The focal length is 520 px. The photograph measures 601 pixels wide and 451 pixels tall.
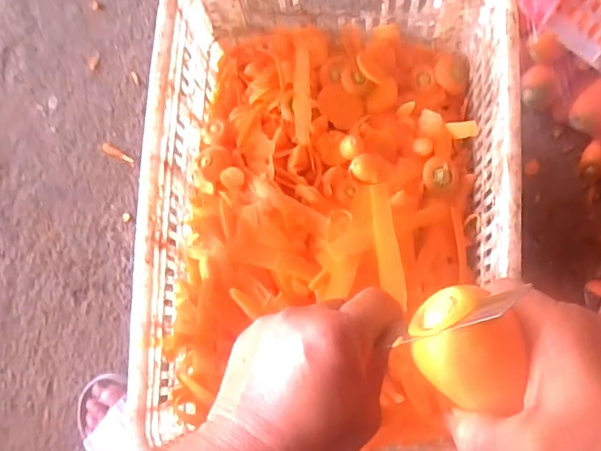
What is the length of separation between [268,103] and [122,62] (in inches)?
14.35

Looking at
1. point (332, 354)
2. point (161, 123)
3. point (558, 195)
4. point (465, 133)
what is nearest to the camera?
point (332, 354)

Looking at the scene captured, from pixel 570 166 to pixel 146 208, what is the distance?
61.8 cm

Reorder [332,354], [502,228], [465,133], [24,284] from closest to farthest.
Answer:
1. [332,354]
2. [502,228]
3. [465,133]
4. [24,284]

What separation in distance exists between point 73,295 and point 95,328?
0.062 meters

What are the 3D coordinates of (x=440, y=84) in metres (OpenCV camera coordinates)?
(0.176, -0.171, 0.658)

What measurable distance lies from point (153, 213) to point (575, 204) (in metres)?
0.612

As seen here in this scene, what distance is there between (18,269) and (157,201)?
487 mm

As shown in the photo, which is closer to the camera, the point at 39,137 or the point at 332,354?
the point at 332,354

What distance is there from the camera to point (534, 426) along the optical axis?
0.705 feet

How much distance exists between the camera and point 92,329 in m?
0.859

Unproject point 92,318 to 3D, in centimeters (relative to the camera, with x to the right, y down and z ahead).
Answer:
(-33.4, 15.4, 86.2)

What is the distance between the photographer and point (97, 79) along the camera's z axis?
91.1 cm

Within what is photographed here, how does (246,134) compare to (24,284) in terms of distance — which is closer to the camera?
(246,134)

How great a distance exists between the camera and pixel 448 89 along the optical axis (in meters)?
0.659

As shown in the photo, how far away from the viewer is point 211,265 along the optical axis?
567 millimetres

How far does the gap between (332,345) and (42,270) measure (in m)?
0.767

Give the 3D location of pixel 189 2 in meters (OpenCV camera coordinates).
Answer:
(-0.115, -0.233, 0.605)

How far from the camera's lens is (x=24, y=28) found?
949 mm

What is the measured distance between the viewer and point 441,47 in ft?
2.193

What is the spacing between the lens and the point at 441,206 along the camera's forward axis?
58.8cm

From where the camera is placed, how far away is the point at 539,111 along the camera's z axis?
775 mm

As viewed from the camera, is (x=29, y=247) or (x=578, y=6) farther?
(x=29, y=247)
